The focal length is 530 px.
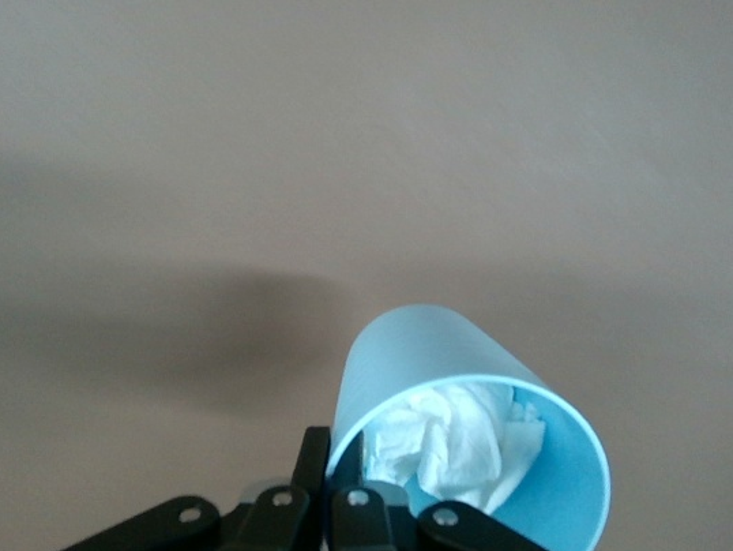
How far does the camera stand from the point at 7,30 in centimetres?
24.6

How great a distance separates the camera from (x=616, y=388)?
1.103 ft

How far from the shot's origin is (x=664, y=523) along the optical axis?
366mm

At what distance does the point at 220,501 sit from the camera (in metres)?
0.31

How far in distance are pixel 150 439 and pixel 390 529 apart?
23.3cm

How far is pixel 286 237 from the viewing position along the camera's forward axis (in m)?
0.29

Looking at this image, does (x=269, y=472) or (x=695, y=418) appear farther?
(x=695, y=418)

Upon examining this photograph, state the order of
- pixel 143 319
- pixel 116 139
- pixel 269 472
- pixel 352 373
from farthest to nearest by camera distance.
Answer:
pixel 269 472, pixel 143 319, pixel 116 139, pixel 352 373

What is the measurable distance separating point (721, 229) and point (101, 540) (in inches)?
14.16

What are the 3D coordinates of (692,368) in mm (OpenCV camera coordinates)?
(213, 61, 342)

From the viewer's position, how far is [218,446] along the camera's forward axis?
0.31 m

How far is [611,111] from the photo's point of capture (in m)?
0.30

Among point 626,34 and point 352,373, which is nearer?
point 352,373

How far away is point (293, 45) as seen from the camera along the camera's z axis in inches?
10.47

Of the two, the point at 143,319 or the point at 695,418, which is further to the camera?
the point at 695,418

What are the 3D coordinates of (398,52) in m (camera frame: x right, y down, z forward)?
(0.017, -0.116, 0.274)

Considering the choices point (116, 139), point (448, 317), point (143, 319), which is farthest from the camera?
point (143, 319)

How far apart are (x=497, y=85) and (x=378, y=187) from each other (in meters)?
0.09

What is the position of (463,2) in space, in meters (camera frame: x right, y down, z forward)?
(0.051, -0.142, 0.274)

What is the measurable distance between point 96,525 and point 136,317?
0.13 meters

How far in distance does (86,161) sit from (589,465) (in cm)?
25.8

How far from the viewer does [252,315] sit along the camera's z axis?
29.2cm

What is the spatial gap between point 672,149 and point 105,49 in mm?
313
